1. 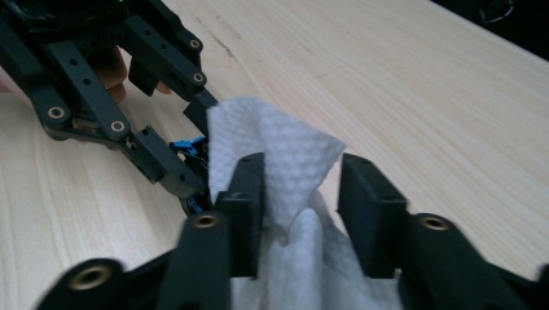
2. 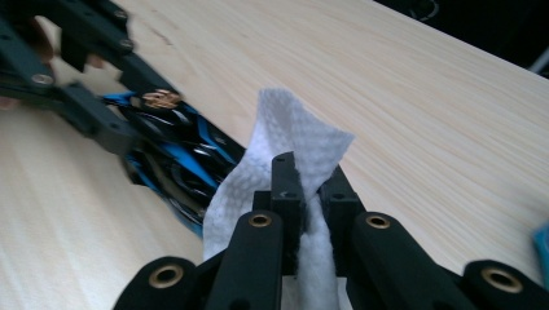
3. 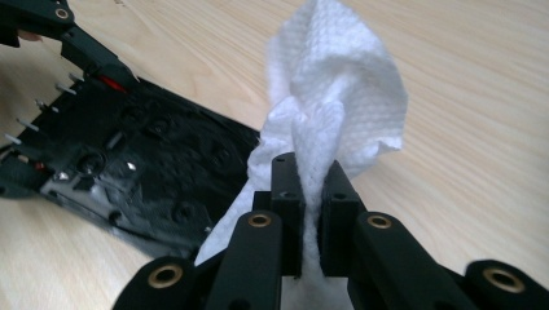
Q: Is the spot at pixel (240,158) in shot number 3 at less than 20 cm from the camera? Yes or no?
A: yes
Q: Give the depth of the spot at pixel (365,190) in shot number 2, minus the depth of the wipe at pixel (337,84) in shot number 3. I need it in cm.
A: 10.8
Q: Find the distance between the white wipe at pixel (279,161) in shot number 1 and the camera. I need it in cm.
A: 9.1
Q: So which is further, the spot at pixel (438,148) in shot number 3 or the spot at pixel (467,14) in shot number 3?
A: spot at pixel (467,14) in shot number 3
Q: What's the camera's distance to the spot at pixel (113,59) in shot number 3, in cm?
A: 14.5
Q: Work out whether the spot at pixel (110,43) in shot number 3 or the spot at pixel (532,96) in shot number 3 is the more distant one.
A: spot at pixel (110,43) in shot number 3
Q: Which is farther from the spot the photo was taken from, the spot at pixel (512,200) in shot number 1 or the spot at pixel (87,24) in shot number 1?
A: spot at pixel (512,200) in shot number 1
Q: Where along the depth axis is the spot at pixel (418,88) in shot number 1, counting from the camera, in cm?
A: 28.6
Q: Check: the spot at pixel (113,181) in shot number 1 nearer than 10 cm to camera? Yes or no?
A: no
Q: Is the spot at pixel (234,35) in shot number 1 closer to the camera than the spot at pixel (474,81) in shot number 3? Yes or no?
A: no
